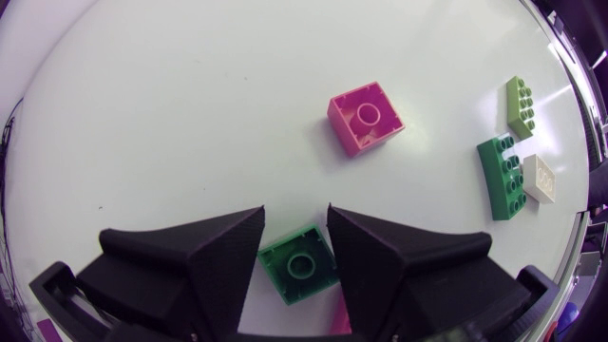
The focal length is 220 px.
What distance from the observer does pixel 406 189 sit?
0.12 metres

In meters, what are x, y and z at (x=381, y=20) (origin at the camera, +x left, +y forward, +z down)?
(-0.077, 0.152, -0.118)

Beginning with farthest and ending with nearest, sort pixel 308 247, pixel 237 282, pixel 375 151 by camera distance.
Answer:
pixel 375 151, pixel 308 247, pixel 237 282

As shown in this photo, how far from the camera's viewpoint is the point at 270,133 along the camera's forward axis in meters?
0.13

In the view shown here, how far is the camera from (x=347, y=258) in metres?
0.07

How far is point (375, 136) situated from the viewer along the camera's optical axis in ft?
0.37

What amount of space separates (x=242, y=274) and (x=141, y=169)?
0.366ft

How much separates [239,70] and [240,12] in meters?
0.07

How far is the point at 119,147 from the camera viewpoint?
131 millimetres

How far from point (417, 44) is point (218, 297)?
8.26 inches

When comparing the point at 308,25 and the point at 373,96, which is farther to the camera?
the point at 308,25

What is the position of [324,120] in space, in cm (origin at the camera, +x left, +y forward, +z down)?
(-1.9, 13.0, -2.1)

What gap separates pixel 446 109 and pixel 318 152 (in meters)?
0.11

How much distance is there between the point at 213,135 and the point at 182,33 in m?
0.11

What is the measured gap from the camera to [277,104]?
134mm

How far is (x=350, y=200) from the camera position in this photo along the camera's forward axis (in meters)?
0.12

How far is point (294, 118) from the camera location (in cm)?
13.1

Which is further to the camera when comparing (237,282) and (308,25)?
(308,25)

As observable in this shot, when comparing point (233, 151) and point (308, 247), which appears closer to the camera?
point (308, 247)

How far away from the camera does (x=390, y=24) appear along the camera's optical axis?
0.15 metres

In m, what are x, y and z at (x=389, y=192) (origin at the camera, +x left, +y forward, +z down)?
(-0.057, 0.119, 0.023)

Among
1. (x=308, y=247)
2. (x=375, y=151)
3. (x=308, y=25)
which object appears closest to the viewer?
(x=308, y=247)

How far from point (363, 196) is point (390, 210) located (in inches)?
0.78
